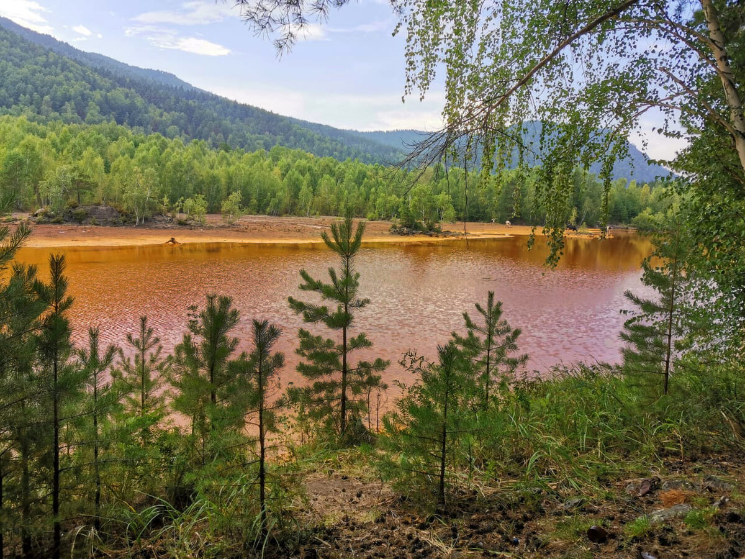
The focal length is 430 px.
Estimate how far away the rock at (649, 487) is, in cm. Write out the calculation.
Edge pixels: (636, 494), (659, 480)
Physical span ≈ 18.3 cm
Span in pixels = √((659 - 636)² + (494 - 480)²) = 27 px
Depth = focal length · physical span / span in pixels = 430 · 18.3 / 27 = 291.4 cm
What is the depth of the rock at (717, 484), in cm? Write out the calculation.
Edge pixels: (702, 479), (733, 488)
Physical span ≈ 20.0 cm
Span in pixels = √((733 - 702)² + (488 - 479)²) = 32 px
Depth = focal length · physical span / span in pixels = 430 · 20.0 / 32 = 268.8 cm
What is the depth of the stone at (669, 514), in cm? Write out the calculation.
Edge pixels: (648, 517), (690, 507)
Physical span ≈ 24.9 cm
Span in pixels = √((690 - 648)² + (517 - 507)²) = 43 px
Depth = focal length · physical span / span in pixels = 430 · 24.9 / 43 = 249.0 cm
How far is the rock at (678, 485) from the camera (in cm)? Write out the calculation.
Edge pixels: (662, 486), (699, 487)
Physical span ≈ 24.6 cm
Span in pixels = √((699 - 662)² + (487 - 486)²) = 37 px
Depth = focal length · physical span / span in pixels = 430 · 24.6 / 37 = 285.9 cm
